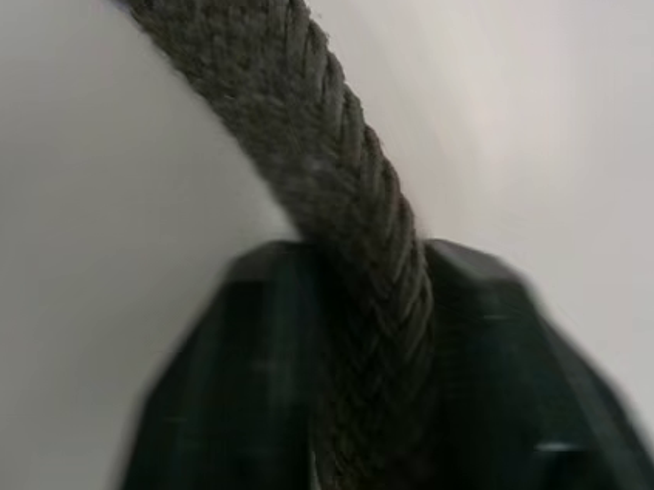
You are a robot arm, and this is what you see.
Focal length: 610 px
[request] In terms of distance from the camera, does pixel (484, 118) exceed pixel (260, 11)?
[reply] Yes.
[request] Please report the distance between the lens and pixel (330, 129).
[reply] 7.8 centimetres.
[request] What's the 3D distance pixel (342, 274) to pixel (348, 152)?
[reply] 1.6 centimetres.
